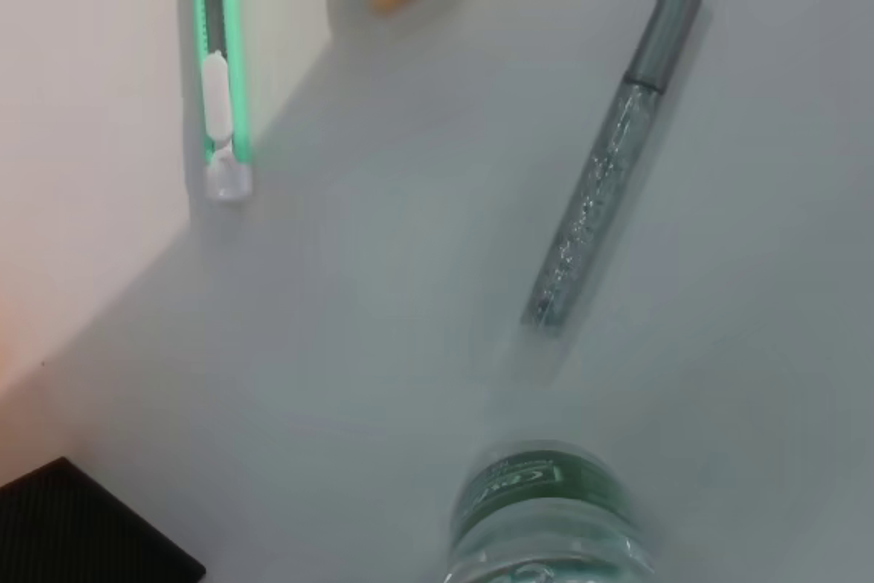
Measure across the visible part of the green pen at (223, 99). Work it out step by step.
Real size: about 1.5 cm
Edge pixels: (201, 101), (247, 98)
Size in the image = sqrt((247 - 201)^2 + (101 - 98)^2) = 46 px
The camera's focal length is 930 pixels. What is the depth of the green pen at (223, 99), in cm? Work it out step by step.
Depth = focal length * real size / size in the image = 930 * 1.5 / 46 = 30.3 cm
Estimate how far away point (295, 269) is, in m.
0.330
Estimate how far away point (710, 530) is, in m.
0.316
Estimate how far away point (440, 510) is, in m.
0.332
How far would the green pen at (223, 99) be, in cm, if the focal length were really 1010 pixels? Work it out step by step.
Depth = focal length * real size / size in the image = 1010 * 1.5 / 46 = 32.9 cm
